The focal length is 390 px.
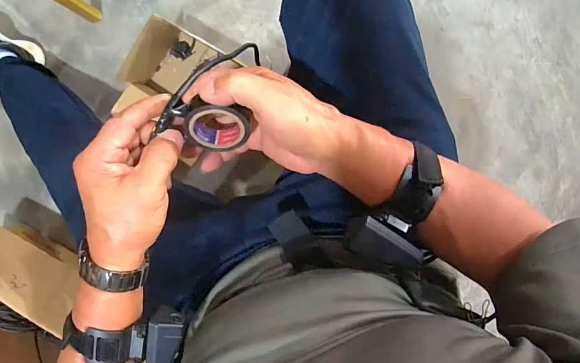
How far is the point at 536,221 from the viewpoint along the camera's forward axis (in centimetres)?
28.5

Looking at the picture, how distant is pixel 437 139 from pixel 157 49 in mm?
553

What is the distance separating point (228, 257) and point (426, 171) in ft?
0.746

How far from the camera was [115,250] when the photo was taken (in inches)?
10.44

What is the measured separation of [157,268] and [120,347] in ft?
0.593

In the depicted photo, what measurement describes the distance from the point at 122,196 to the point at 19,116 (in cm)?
52.4

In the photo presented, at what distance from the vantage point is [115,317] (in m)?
0.279

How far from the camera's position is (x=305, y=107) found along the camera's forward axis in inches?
11.17

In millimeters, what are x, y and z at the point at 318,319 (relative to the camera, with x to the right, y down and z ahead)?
(24, 100, 275)

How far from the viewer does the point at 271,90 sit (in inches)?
10.75

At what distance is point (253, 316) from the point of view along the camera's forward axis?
11.95 inches

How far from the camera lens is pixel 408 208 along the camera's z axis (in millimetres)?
308

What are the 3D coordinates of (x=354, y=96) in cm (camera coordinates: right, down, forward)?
(6.7, -8.3, 38.4)

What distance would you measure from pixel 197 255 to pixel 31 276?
464mm

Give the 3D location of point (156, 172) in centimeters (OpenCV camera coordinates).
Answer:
(-9.5, -0.7, 26.7)

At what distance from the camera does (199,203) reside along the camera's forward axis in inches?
18.62

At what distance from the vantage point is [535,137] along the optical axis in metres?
0.859
